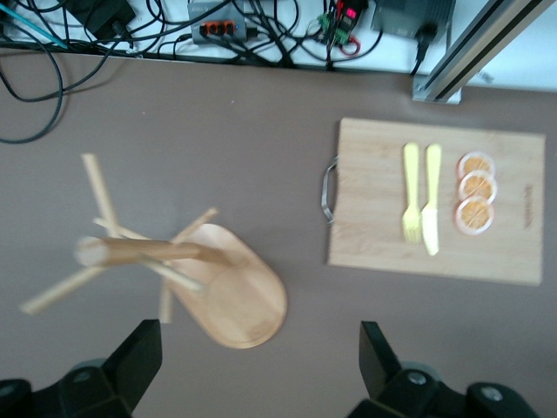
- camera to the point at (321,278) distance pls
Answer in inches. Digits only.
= 21.3
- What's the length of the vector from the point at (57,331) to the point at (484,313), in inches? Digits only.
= 27.0
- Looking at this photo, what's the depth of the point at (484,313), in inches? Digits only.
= 20.8
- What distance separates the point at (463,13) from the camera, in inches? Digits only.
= 23.2
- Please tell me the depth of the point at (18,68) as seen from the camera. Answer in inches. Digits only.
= 23.2
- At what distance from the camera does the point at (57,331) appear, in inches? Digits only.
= 21.3
